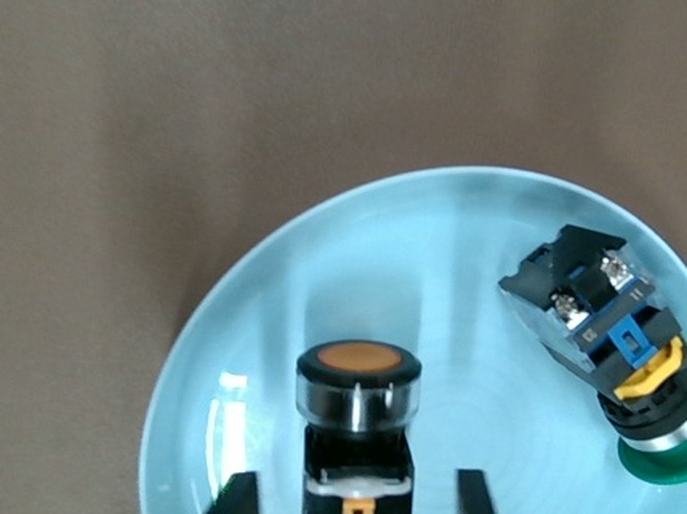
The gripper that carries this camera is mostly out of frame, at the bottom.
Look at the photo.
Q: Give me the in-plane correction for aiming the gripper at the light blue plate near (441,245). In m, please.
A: right: 0.024, up: 0.067
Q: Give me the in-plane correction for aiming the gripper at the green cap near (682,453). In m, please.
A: right: 0.096, up: 0.004
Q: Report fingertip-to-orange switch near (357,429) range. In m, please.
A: 0.020
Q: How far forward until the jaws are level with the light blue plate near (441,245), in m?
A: 0.030
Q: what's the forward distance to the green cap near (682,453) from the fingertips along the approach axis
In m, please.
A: 0.022
